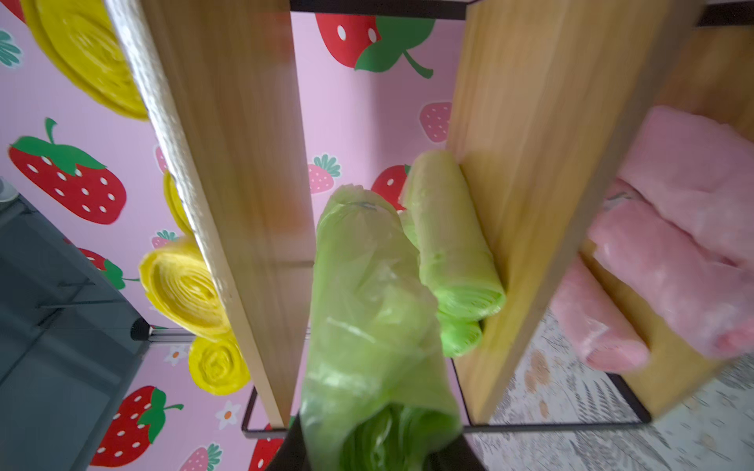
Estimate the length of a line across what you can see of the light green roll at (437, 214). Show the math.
True size ~ 14.4 cm
Endpoints: (417, 157), (475, 320)
Apparent size = sqrt((475 - 417)**2 + (320 - 157)**2) = 173 px
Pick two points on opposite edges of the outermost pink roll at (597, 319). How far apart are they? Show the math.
True size ~ 5.2 cm
Endpoints: (569, 341), (615, 306)
Apparent size = sqrt((615 - 569)**2 + (341 - 306)**2) = 58 px
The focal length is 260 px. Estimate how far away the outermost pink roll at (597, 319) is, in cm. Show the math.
Depth = focal length * true size / apparent size = 260 * 5.2 / 58 = 23.3 cm
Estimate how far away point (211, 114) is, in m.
0.113
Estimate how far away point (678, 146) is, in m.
0.182
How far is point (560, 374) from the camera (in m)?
0.362
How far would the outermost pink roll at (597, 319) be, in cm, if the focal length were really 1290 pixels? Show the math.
Depth = focal length * true size / apparent size = 1290 * 5.2 / 58 = 115.7 cm
